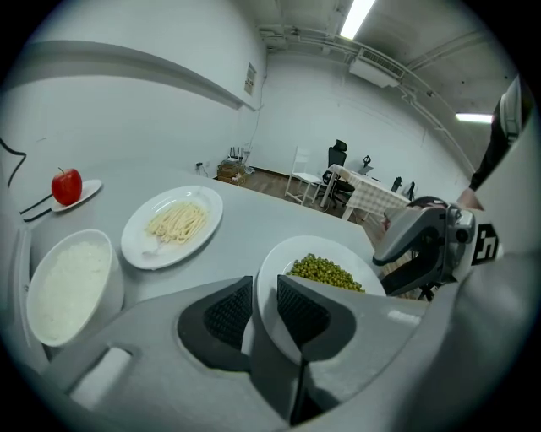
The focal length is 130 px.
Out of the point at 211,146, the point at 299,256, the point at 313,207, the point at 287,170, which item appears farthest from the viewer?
the point at 287,170

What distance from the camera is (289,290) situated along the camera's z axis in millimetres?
87

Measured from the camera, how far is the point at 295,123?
8.134 feet

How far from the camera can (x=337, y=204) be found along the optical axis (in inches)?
94.57

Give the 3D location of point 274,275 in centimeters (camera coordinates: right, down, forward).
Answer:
(0.8, 6.5, 12.8)

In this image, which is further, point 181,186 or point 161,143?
point 161,143

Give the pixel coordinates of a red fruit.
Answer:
(66, 183)

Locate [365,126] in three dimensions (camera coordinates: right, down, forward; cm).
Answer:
(228.2, -204.2, 214.7)

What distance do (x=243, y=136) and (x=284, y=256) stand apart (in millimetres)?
2969

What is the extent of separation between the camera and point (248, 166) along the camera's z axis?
3123mm

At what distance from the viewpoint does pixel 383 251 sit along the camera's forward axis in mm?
114

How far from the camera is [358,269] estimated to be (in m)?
0.140

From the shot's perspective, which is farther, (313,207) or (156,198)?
(313,207)

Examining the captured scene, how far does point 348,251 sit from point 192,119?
6.018 feet

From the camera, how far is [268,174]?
316.7cm

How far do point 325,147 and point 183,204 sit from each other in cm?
323.0

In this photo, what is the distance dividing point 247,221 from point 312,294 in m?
0.142

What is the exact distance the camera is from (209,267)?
118mm
